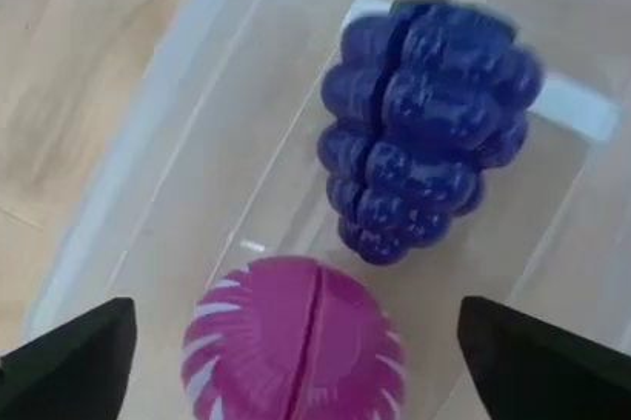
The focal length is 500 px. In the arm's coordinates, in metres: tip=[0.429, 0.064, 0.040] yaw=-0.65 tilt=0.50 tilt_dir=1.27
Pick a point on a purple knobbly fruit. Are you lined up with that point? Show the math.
Purple knobbly fruit: pixel (439, 111)
Going straight down, the gripper lands at: (302, 323)
Error right in the picture ≈ 0.029 m
Error up in the picture ≈ 0.045 m
Picture right, in the arm's axes = (cos(yaw), sin(yaw)) = (cos(-0.65), sin(-0.65)) = (0.796, -0.605)
Picture up, in the arm's axes = (-sin(yaw), cos(yaw)) = (0.605, 0.796)
Move = error right * picture right + error up * picture up = 0.029 * (0.796, -0.605) + 0.045 * (0.605, 0.796) = (0.050, 0.018) m
Goal = tip + move = (0.429, 0.064) + (0.050, 0.018) = (0.479, 0.082) m
Distance to move = sqrt(0.050^2 + 0.018^2) = 0.053 m
Lined up (within 0.02 m)? 0.053 >= 0.02, so no
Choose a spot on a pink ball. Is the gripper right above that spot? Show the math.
Pink ball: pixel (291, 370)
Going straight down, the gripper lands at: (302, 323)
Error right in the picture ≈ -0.002 m
Error up in the picture ≈ -0.009 m
Picture right, in the arm's axes = (cos(yaw), sin(yaw)) = (cos(-0.65), sin(-0.65)) = (0.796, -0.605)
Picture up, in the arm's axes = (-sin(yaw), cos(yaw)) = (0.605, 0.796)
Move = error right * picture right + error up * picture up = -0.002 * (0.796, -0.605) + (-0.009) * (0.605, 0.796) = (-0.007, -0.006) m
Goal = tip + move = (0.429, 0.064) + (-0.007, -0.006) = (0.422, 0.058) m
Distance to move = sqrt((-0.007)^2 + (-0.006)^2) = 0.009 m
Lined up (within 0.02 m)? 0.009 < 0.02, so yes
